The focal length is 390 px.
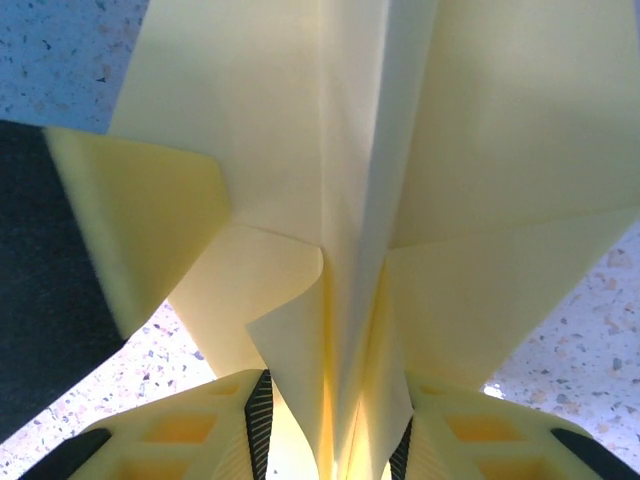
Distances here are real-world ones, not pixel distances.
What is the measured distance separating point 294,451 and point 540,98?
0.121m

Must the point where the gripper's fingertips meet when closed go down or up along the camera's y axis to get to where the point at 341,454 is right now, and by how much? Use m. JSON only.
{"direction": "down", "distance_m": 0.027}

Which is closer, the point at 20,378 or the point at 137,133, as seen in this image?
the point at 20,378

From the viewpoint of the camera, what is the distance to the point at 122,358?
13.3 centimetres

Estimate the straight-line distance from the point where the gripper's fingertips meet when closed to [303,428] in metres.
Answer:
0.024

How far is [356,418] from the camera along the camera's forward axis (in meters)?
0.111

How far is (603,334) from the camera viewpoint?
0.098 meters

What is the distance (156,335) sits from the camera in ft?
0.420

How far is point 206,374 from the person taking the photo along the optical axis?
126 millimetres

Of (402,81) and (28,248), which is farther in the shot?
(402,81)

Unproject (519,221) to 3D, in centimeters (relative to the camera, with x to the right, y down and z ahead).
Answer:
(5.1, -0.6, 10.0)

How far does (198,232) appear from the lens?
0.087m

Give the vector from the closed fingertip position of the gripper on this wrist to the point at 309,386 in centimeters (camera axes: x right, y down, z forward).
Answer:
(-0.5, 0.5, 1.5)

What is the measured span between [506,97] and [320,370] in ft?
0.283

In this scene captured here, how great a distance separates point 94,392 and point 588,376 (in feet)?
0.511

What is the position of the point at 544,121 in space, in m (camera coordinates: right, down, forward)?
(0.055, -0.030, 0.095)

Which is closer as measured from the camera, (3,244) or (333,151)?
(3,244)

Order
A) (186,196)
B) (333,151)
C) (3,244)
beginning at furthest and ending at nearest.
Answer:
(333,151), (186,196), (3,244)

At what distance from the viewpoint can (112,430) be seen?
63 millimetres

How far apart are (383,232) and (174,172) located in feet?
0.178

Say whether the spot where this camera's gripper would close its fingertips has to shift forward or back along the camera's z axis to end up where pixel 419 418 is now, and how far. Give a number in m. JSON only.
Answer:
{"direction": "back", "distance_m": 0.027}

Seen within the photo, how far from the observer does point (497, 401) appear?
71mm

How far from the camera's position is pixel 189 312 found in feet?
0.388

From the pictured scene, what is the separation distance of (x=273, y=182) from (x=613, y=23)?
89 mm

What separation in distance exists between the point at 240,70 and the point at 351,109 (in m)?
0.032

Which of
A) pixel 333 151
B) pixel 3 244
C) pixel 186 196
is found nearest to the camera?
pixel 3 244

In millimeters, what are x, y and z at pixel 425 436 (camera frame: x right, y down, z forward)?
(16, 30, 61)
